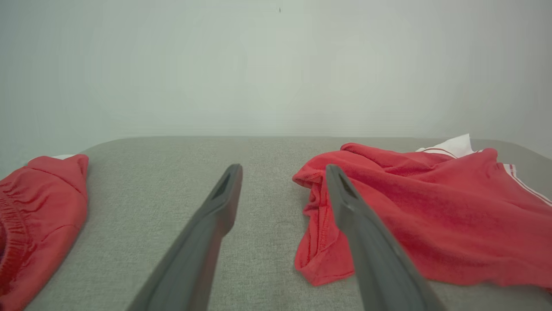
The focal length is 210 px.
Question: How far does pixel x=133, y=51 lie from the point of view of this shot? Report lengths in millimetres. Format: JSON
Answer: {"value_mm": 482}

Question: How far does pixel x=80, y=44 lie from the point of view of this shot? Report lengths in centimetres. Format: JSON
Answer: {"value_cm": 46.0}

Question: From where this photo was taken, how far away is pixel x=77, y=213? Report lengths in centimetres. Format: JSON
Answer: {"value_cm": 21.9}

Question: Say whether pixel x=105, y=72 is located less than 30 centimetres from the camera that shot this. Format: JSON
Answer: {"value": false}

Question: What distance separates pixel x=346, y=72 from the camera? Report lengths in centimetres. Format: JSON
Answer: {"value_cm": 56.1}

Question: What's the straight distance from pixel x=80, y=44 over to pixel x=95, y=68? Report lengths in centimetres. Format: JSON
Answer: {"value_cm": 5.7}

